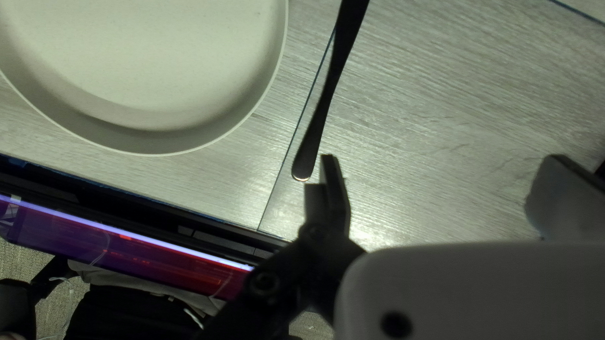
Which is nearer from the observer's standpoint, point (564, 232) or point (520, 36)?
point (564, 232)

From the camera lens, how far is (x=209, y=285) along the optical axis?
48.4 cm

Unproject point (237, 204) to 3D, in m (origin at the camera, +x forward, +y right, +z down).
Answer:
(0.367, -0.067, 0.039)

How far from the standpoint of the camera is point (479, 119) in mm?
330

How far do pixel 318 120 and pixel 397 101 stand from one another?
78mm

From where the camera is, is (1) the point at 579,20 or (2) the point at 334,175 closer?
(2) the point at 334,175

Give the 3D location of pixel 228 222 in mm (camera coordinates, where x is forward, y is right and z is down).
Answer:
(377, -78, 60)

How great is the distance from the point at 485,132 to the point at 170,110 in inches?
12.10

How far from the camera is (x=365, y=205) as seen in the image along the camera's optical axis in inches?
14.51

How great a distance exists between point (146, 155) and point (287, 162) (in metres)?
0.135

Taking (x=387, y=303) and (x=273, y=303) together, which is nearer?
(x=387, y=303)

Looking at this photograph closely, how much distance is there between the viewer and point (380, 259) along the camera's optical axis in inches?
3.18

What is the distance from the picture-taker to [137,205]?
367 mm

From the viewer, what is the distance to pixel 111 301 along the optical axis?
0.698 m

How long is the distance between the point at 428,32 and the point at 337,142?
12.7cm

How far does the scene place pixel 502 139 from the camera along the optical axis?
13.36 inches

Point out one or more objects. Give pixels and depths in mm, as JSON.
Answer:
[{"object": "lit screen", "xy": [126, 245], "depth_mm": 405}, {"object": "utensil", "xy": [325, 101], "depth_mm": 319}]

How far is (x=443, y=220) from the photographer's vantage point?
1.238ft
